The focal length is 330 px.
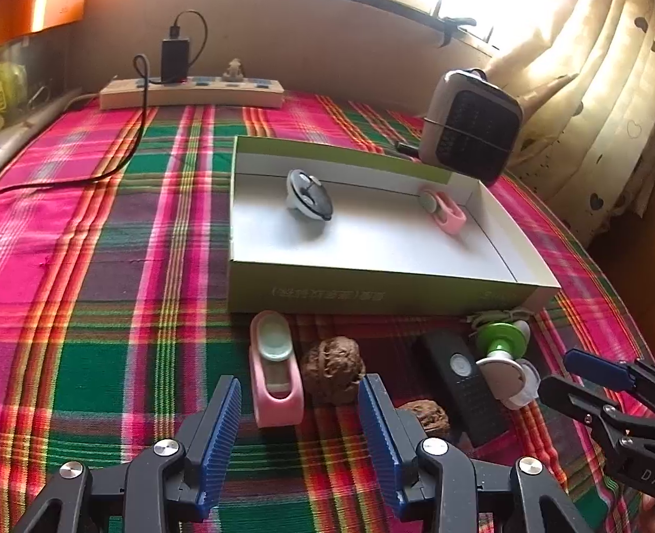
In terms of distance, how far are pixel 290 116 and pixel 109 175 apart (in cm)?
25.6

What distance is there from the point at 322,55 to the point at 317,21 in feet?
0.220

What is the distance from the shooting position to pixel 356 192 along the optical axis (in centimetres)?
28.1

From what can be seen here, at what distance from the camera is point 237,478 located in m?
0.107

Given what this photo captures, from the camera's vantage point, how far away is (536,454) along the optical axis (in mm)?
144

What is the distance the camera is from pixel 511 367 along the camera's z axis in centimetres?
14.6

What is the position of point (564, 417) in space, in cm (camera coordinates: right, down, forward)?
(16.8, 9.7, 16.9)

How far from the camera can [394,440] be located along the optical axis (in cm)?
7.7

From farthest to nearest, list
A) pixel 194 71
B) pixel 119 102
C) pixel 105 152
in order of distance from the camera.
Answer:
pixel 194 71
pixel 119 102
pixel 105 152

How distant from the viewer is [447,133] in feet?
1.116

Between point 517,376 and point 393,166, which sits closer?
point 517,376

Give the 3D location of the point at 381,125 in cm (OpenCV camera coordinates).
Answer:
(8.6, -21.8, 47.6)

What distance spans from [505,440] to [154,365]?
0.189m

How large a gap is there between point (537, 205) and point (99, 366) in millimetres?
579

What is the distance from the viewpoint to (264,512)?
100 millimetres

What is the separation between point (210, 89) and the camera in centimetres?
37.1

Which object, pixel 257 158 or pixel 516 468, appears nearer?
pixel 516 468

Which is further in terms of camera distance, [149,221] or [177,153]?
[177,153]

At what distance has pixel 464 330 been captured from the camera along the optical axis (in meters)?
0.198

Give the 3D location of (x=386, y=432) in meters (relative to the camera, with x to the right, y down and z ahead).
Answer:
(0.017, 0.045, 0.082)

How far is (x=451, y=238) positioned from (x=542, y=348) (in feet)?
0.395

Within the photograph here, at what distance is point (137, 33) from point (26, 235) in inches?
18.26

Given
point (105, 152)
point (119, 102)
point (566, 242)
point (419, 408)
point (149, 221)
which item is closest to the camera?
point (419, 408)
